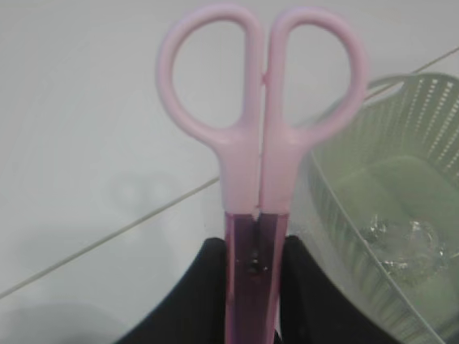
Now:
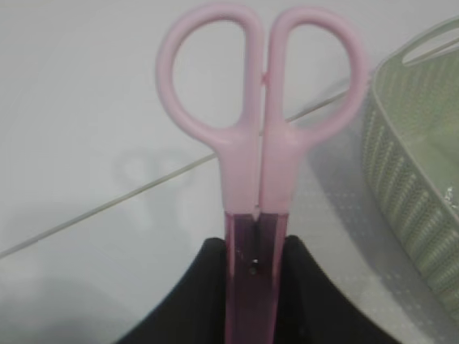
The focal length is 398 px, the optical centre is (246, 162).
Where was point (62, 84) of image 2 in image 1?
[63, 134]
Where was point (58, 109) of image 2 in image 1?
[61, 156]
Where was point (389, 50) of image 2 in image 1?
[339, 93]
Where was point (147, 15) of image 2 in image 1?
[135, 70]
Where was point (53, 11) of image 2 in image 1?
[52, 69]
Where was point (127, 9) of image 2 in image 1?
[117, 64]
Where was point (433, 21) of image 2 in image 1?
[377, 66]
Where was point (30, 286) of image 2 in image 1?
[43, 308]
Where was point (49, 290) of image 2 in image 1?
[58, 311]
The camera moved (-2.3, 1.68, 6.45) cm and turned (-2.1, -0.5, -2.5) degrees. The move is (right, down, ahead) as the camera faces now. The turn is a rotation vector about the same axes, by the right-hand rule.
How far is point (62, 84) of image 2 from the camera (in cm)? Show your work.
Match in image 1: (63, 134)
Lens distortion: small
Corrected for the turn = (63, 134) rotated by (2.1, 0.5, 2.5) degrees = (68, 112)
Disparity in y = 112 - 84 = 28 px
Pixels from centre = 112 - 162 = -50 px
Depth = (focal length * move down - pixels from centre * move ahead) / disparity = (398 * 1.68 - (-50) * 6.45) / 28 = (668.64 - (-322.5)) / 28 = 991.14 / 28 = 35.4 cm
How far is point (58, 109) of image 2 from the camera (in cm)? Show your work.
Match in image 1: (61, 156)
Lens distortion: small
Corrected for the turn = (61, 156) rotated by (2.1, 0.5, 2.5) degrees = (66, 133)
Disparity in y = 133 - 109 = 24 px
Pixels from centre = 133 - 162 = -29 px
Depth = (focal length * move down - pixels from centre * move ahead) / disparity = (398 * 1.68 - (-29) * 6.45) / 24 = (668.64 - (-187.05)) / 24 = 855.69 / 24 = 35.7 cm
